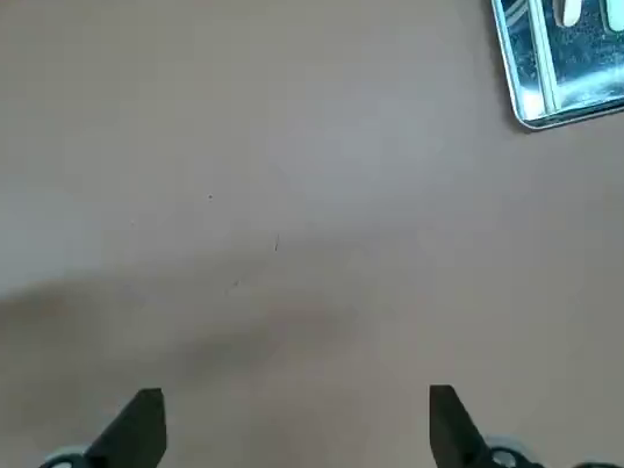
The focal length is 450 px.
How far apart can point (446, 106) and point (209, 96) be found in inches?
10.80

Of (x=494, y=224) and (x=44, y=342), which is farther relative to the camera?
(x=44, y=342)

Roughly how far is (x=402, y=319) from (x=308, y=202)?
18.1 centimetres

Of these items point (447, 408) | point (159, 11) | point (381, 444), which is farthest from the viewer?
point (381, 444)

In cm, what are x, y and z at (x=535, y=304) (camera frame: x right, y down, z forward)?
(26.8, 8.5, 53.0)

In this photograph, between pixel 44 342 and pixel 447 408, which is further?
pixel 44 342

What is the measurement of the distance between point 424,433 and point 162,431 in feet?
1.594

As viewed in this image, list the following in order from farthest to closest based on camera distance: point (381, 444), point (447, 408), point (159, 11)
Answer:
point (381, 444) → point (159, 11) → point (447, 408)

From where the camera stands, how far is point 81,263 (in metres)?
0.553

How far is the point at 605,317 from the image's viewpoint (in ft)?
1.729

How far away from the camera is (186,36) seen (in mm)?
519

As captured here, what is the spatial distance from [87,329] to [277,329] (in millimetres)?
235

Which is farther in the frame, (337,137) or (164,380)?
(164,380)

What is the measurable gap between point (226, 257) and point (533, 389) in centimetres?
40.8

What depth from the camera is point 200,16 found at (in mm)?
517

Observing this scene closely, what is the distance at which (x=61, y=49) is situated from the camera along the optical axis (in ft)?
1.731

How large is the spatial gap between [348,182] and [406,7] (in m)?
0.209

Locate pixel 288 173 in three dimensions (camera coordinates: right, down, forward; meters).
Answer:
(-0.027, -0.071, 0.530)

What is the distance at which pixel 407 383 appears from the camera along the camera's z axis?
54.8 centimetres

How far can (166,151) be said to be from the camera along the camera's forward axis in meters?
0.534

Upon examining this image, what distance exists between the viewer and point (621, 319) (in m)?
0.527

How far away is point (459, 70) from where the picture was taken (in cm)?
50.6

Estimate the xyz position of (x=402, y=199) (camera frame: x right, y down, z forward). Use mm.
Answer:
(107, -41, 525)
